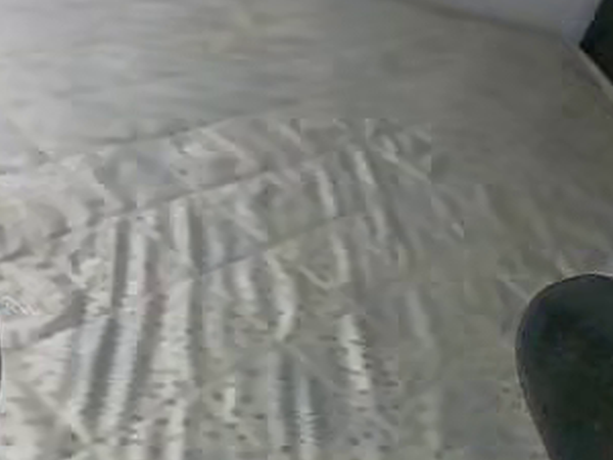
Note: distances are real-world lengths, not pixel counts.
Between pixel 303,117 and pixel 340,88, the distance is 120 mm.
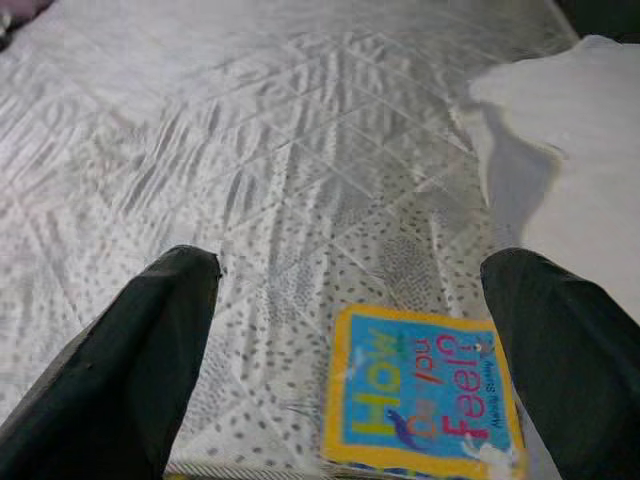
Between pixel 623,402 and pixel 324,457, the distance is 381 mm.
